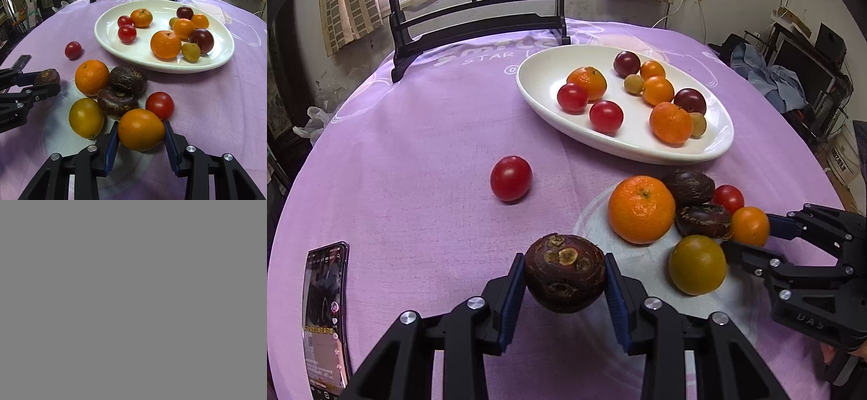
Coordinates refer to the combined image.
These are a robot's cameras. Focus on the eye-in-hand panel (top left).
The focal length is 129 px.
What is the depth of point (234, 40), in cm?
21.2
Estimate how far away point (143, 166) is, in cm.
10.9
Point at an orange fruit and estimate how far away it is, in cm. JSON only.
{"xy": [141, 129], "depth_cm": 9.3}
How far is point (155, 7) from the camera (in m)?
0.270
